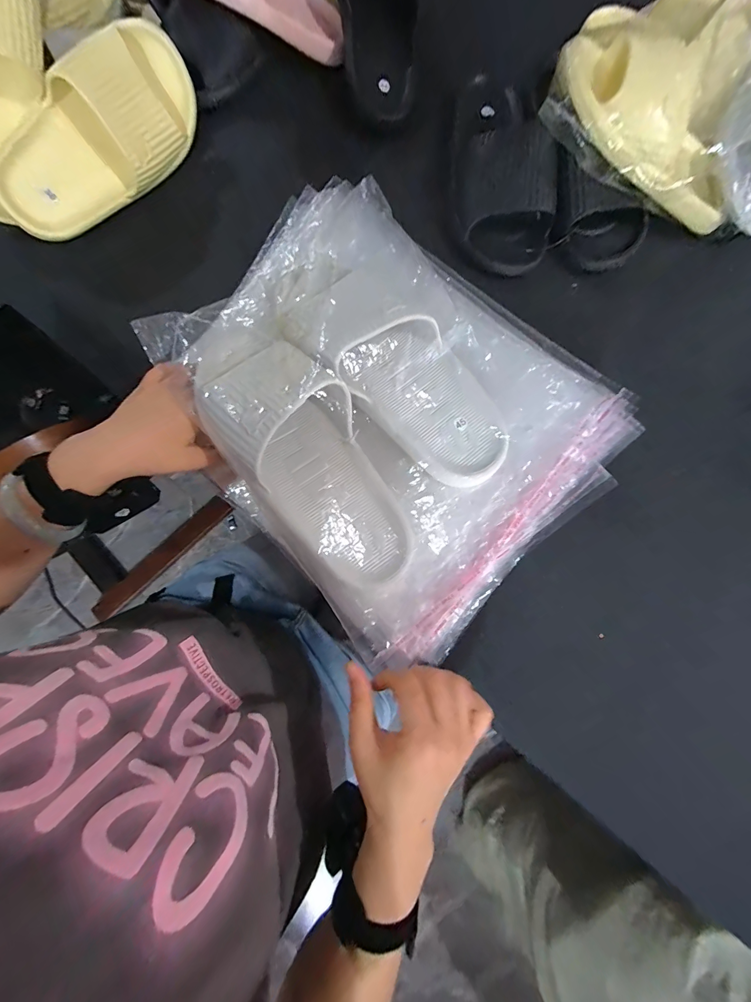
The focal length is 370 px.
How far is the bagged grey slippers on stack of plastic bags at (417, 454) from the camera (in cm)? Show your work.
Edge pixels: (131, 322), (453, 644)
Real size ≈ 41.7 cm
Apparent size = √((453 - 131)² + (644 - 322)²) = 455 px
Distance = focal length · real size / apparent size = 370 · 41.7 / 455 = 33.9 cm
